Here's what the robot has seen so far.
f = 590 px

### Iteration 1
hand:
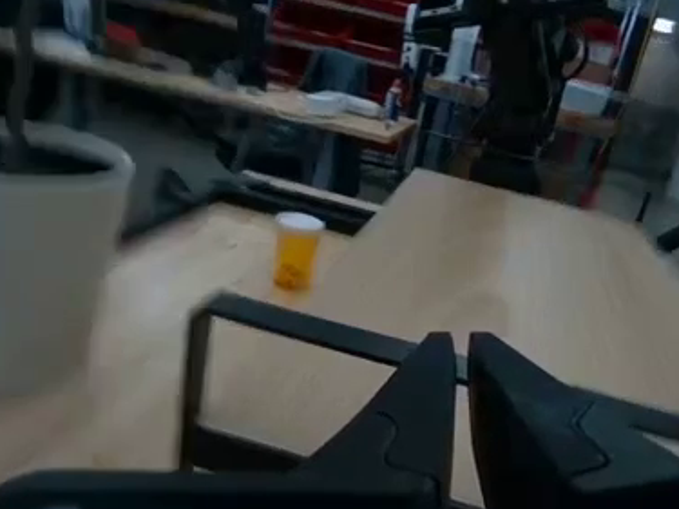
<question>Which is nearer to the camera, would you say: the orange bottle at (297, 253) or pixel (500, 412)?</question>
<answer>Pixel (500, 412) sits closer.</answer>

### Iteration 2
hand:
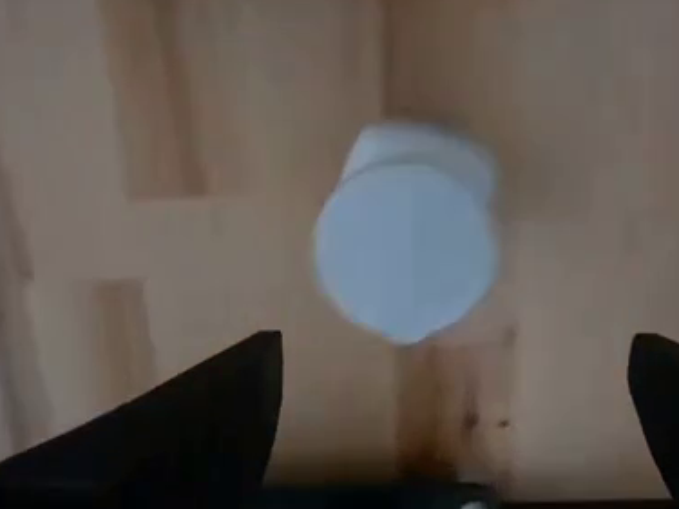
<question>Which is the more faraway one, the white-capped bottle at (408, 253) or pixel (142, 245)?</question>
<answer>That would be pixel (142, 245).</answer>

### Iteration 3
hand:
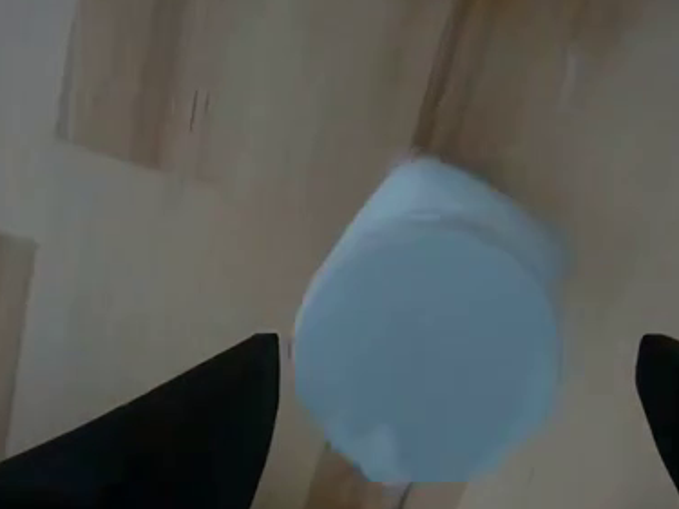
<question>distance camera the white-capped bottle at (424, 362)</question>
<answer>83 mm.</answer>
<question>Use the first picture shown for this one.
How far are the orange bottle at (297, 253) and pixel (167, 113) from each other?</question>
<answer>roughly 3036 mm</answer>
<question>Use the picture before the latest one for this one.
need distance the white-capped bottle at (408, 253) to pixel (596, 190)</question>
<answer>I'd say 103 mm.</answer>

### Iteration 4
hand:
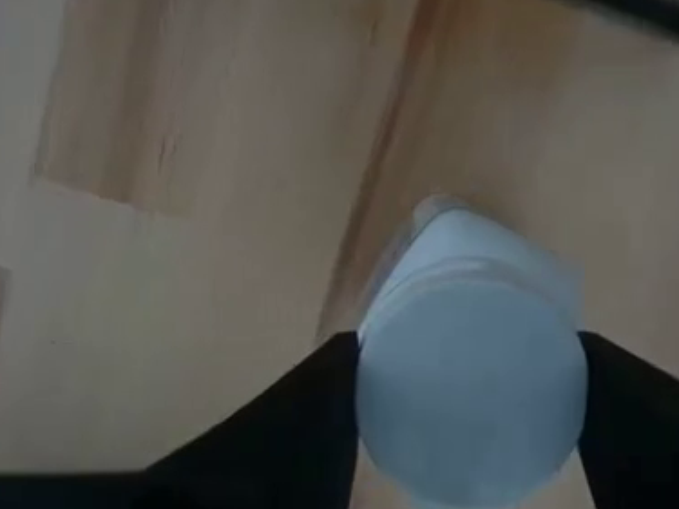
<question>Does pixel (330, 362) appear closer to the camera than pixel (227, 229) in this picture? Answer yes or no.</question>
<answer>Yes.</answer>
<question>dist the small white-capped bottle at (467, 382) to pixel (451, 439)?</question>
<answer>Just about 10 mm.</answer>
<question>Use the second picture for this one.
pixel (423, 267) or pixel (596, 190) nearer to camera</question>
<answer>Pretty sure it's pixel (423, 267).</answer>
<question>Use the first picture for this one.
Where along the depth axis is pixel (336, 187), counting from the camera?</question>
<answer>Around 2701 mm.</answer>
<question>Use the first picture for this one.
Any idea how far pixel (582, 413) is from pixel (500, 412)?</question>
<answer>Looks like 14 mm.</answer>
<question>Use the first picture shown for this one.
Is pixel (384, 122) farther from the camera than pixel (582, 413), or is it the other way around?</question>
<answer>That's pixel (384, 122).</answer>
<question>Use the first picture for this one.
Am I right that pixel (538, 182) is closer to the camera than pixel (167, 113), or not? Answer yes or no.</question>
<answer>Yes.</answer>
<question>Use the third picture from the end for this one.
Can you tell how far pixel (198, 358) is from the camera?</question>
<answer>I'd say 235 mm.</answer>
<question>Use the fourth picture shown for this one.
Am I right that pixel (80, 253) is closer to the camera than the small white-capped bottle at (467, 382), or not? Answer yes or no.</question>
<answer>No.</answer>
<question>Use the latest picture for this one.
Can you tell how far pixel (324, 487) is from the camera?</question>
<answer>Close to 78 mm.</answer>
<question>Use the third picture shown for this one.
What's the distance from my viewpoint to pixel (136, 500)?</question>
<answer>63 mm or so.</answer>
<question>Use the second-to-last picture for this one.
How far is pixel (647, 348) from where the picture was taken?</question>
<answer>99 mm.</answer>
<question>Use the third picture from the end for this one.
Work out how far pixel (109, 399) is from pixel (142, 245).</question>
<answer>I'd say 67 mm.</answer>
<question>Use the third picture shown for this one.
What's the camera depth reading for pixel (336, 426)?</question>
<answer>Somewhere near 87 mm.</answer>
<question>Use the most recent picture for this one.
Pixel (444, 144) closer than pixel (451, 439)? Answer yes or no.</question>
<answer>No.</answer>
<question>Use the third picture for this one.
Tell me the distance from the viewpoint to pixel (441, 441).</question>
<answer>Maybe 85 mm.</answer>
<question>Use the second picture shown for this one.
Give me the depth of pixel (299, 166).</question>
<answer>It's about 209 mm away.</answer>
